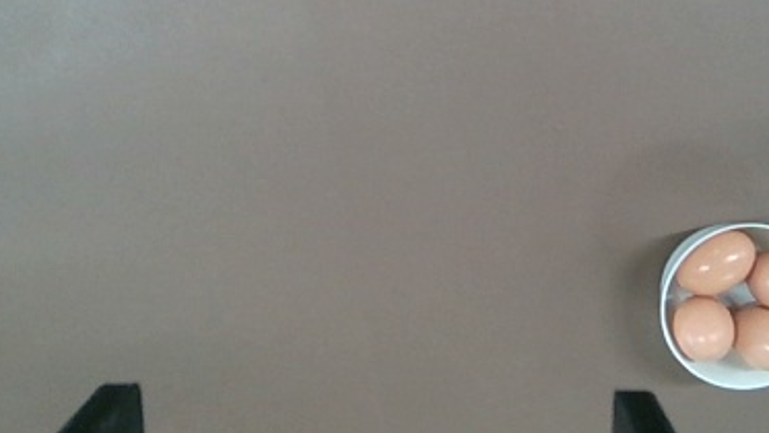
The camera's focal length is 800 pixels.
To fit around the egg at (718, 262), the fingers should spread 0.036 m.
In real life, the egg at (718, 262) is about 0.057 m long.
The 3D distance between the bowl at (728, 372) and the egg at (718, 262) comes to 0.078 m.
